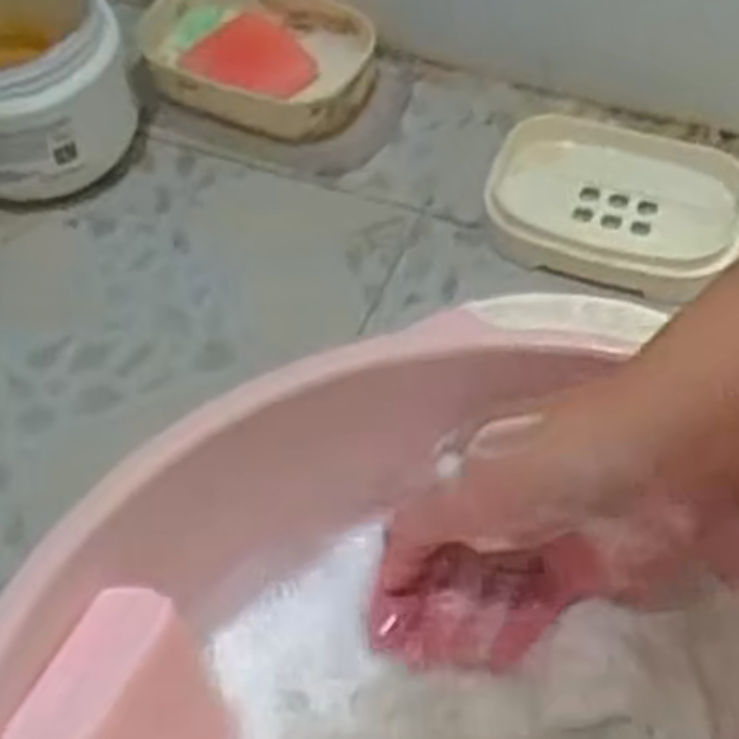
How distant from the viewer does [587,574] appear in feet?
1.354

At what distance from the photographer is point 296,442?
391 millimetres

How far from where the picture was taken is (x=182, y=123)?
64.1 cm

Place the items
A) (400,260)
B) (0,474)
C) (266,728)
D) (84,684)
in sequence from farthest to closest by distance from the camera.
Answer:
(400,260)
(0,474)
(266,728)
(84,684)

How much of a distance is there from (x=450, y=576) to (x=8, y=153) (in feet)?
0.963

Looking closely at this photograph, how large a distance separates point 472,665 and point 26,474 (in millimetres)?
218

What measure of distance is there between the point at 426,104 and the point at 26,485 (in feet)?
0.951

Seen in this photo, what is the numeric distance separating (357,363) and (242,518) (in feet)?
0.205

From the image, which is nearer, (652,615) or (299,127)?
(652,615)

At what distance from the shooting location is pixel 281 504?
0.403m

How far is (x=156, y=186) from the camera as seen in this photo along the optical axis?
0.621 meters

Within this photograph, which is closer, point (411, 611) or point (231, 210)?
point (411, 611)

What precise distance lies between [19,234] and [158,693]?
31.9cm

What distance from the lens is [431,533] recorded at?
38.0 centimetres

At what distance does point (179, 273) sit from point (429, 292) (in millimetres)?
119

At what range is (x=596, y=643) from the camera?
0.405 metres

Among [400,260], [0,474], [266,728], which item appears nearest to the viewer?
[266,728]

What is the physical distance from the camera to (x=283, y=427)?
385 millimetres

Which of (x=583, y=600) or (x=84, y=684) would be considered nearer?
(x=84, y=684)

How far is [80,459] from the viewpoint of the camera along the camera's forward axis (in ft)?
1.750

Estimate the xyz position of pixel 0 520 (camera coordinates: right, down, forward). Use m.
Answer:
(-0.151, 0.062, 0.516)

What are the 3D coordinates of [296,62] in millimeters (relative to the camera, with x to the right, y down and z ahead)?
(-39, -165, 660)

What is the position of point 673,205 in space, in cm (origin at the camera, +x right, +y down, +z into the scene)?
(14.6, -7.9, 59.3)
